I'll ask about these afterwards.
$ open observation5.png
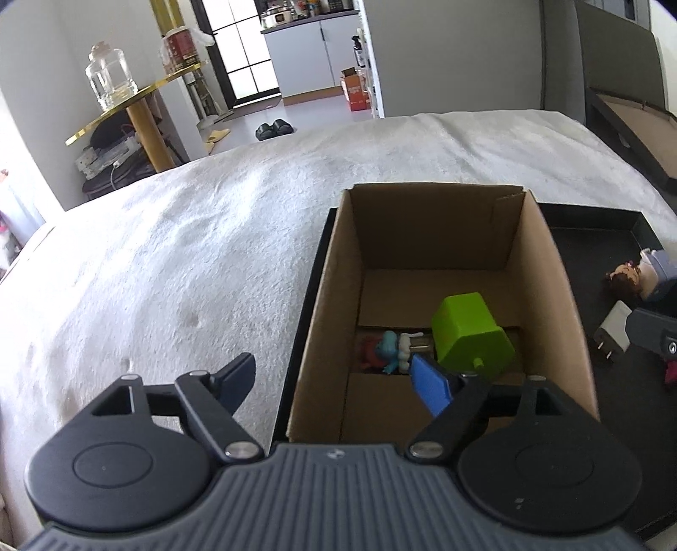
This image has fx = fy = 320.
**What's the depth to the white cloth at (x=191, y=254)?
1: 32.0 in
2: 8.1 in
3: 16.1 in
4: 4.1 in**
3

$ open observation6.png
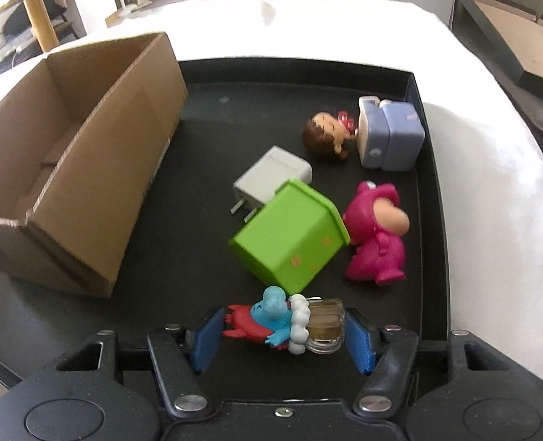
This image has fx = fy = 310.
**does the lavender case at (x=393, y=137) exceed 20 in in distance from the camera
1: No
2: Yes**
1

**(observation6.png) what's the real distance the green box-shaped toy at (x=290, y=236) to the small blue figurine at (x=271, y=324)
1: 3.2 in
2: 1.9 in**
2

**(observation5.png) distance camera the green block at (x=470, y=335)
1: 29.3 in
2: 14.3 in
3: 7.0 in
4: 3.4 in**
3

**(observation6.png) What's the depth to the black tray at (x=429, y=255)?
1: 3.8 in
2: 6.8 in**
2

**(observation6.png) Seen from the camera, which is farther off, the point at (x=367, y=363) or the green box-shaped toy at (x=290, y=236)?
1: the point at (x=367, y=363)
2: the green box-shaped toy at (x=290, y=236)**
2

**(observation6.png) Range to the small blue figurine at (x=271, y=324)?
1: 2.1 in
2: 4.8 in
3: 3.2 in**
2

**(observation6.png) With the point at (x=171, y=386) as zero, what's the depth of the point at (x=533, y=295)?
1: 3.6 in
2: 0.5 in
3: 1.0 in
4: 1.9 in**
1

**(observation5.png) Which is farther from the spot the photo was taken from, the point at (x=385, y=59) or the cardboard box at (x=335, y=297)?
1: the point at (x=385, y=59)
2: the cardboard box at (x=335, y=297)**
1

